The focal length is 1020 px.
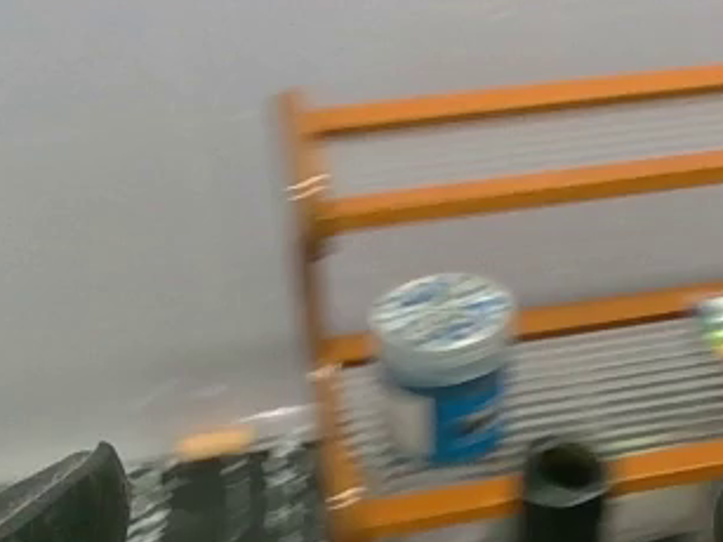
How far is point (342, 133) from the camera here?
1.545 ft

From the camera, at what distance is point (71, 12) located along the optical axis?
23.02 inches

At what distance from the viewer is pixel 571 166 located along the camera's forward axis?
0.440 m

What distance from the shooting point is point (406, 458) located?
0.482m

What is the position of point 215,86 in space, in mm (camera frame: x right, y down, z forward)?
(-84, -107, 618)

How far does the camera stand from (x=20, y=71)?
1.956ft

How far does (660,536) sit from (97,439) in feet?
1.290

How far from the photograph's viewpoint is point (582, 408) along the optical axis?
0.511 metres

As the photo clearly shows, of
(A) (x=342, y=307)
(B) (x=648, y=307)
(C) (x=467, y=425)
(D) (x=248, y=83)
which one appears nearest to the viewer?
(C) (x=467, y=425)

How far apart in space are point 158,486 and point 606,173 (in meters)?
0.407

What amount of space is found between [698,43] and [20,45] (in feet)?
1.344

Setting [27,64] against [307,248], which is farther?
[27,64]

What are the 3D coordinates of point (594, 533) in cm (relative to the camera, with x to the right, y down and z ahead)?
(6.7, 7.5, 28.4)

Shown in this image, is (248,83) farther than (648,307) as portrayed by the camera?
Yes

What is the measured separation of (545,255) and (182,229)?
0.249 metres

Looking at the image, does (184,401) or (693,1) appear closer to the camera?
(693,1)

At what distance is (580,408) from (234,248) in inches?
10.53

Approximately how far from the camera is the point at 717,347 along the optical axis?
1.727ft

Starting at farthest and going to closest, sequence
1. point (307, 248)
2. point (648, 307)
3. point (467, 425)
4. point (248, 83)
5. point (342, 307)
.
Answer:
point (342, 307), point (248, 83), point (648, 307), point (467, 425), point (307, 248)

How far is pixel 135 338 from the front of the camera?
69.6 centimetres

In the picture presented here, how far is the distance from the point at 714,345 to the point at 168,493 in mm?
372

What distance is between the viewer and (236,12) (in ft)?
1.963

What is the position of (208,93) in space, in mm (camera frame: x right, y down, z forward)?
(-89, -104, 619)
